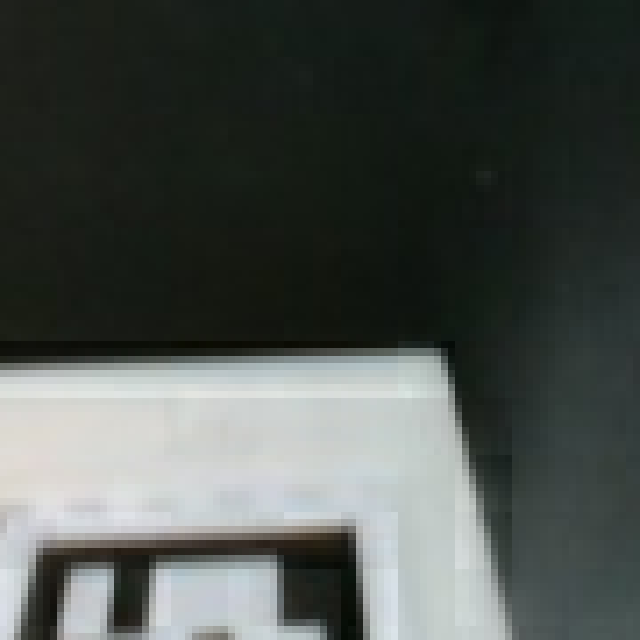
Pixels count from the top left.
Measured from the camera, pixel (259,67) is 3.7 inches away.
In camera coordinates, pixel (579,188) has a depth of 3.8 inches.
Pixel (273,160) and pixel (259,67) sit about 0.2 inches from each other.
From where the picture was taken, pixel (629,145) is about 3.8 inches away.
